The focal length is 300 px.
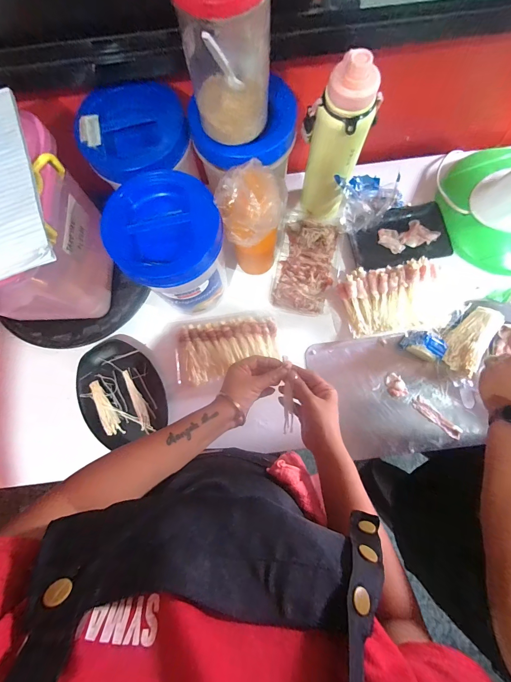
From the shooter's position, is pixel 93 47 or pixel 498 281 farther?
pixel 498 281

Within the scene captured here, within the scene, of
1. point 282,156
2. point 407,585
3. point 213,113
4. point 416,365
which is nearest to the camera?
point 407,585

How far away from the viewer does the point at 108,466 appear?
34.4 cm

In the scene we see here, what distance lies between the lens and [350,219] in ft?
1.995

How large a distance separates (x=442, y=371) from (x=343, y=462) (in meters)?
0.340

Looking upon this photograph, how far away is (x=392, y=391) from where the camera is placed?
57.7 centimetres

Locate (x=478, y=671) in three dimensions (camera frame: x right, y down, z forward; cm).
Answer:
(18.9, 28.0, 25.2)

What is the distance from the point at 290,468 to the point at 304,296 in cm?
33.0

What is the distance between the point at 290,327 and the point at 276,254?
0.546 ft

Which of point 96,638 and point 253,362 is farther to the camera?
point 253,362

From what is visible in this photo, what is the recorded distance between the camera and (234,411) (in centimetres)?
41.1

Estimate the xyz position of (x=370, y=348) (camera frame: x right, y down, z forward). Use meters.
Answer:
(0.231, 0.015, 0.597)

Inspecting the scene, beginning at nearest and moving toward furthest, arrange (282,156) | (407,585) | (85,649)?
(85,649), (407,585), (282,156)

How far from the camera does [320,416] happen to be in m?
0.399

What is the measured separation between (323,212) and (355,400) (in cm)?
39.0

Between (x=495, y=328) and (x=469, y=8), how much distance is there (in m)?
0.488

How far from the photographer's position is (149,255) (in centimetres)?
42.1

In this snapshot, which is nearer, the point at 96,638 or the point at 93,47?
the point at 96,638

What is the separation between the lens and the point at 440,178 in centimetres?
66.1

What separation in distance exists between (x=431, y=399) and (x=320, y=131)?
1.708 feet

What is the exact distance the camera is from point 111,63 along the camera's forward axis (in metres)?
0.435

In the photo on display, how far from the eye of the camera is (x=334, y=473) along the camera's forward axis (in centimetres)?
38.3

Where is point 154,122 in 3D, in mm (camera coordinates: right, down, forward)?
(-153, -330, 449)
